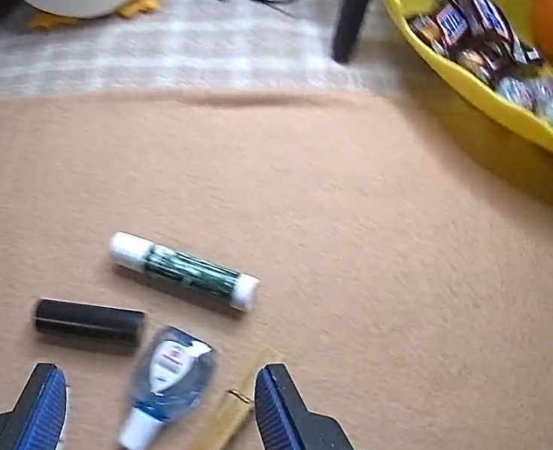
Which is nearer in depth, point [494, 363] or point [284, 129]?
point [494, 363]

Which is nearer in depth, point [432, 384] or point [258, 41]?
point [432, 384]

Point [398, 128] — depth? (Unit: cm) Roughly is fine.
27

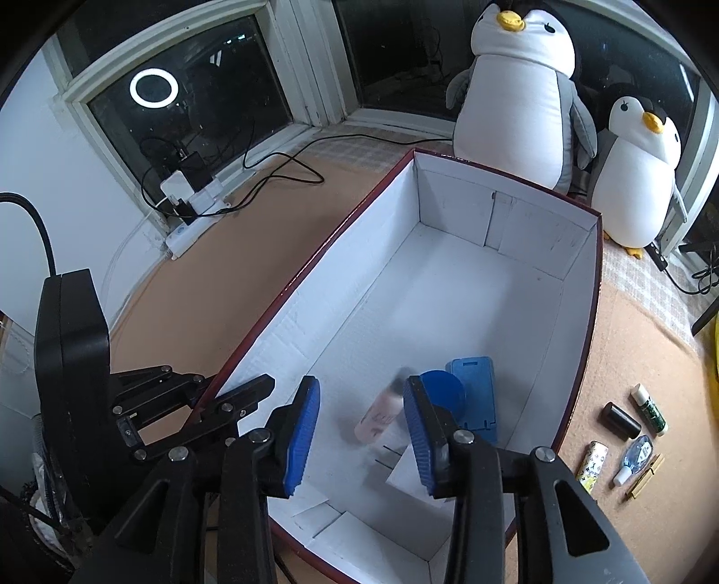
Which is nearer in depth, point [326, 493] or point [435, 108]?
point [326, 493]

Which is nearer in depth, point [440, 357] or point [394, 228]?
point [440, 357]

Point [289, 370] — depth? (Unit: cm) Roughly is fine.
22

